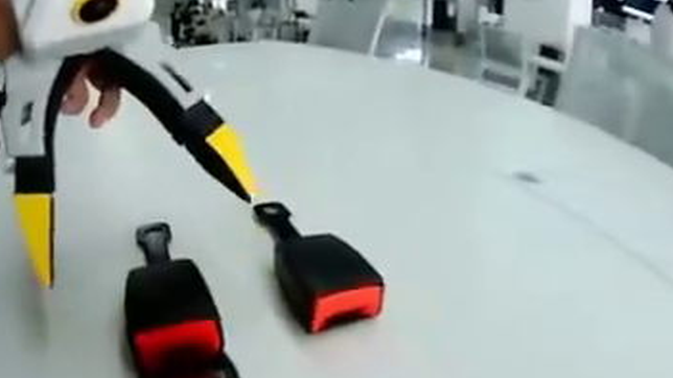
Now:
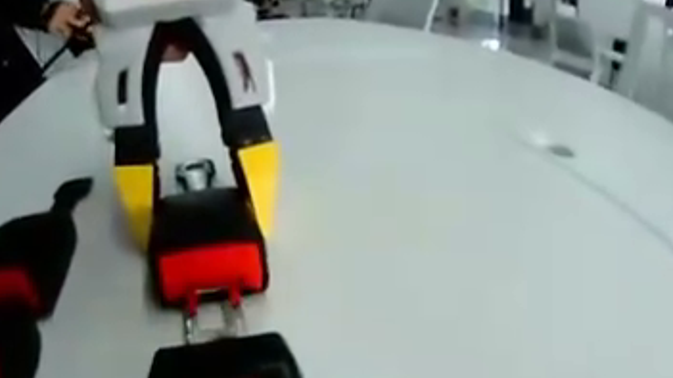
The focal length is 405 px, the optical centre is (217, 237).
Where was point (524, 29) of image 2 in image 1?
[447, 37]
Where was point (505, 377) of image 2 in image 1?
[527, 343]
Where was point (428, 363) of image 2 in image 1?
[483, 341]
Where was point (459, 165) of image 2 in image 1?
[450, 197]
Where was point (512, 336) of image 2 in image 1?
[524, 318]
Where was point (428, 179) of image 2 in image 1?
[434, 211]
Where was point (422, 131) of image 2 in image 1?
[412, 167]
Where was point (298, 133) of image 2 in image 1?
[317, 174]
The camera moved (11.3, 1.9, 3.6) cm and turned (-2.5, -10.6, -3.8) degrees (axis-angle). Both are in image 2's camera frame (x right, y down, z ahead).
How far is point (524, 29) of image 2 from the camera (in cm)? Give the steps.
Same point in image 1: (447, 37)
Lens distortion: too large to triangulate
Depth by eye ~ 371.4 cm
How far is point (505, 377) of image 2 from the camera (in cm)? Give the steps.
Same point in image 1: (527, 343)
Lens distortion: too large to triangulate
Depth by eye ~ 12.6 cm
